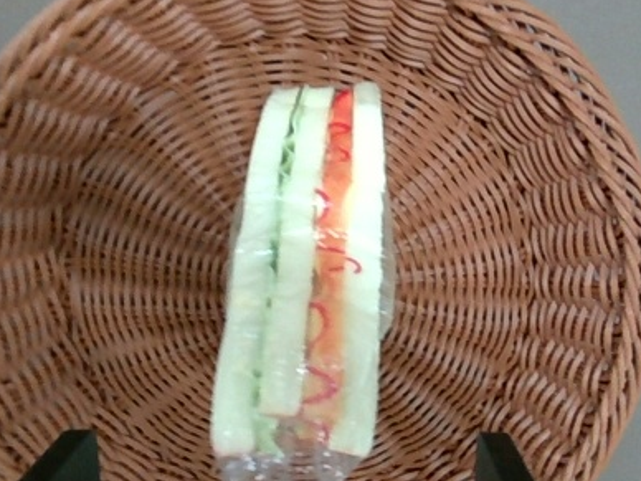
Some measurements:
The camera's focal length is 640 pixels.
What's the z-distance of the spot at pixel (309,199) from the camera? 22.6 centimeters.
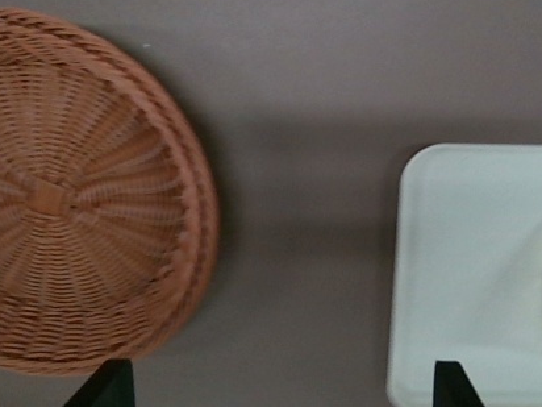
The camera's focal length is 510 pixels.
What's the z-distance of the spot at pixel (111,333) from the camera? 45.7 centimeters.
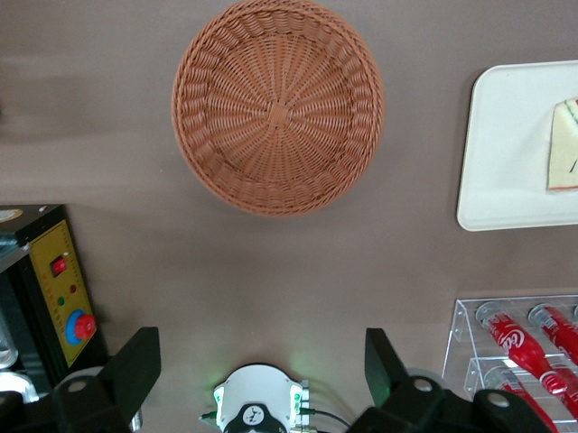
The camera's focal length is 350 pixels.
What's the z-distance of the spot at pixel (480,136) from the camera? 55.5 centimeters.
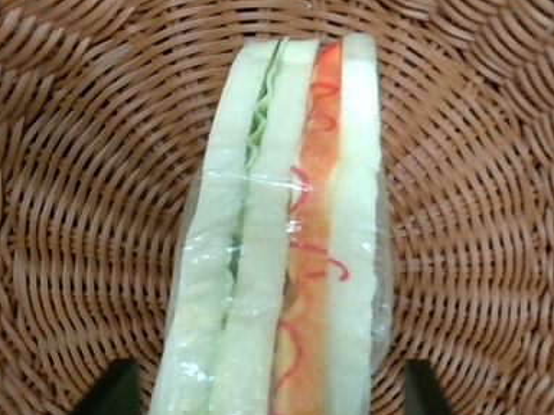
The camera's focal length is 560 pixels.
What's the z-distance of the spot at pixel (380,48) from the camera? 20.6 centimeters.
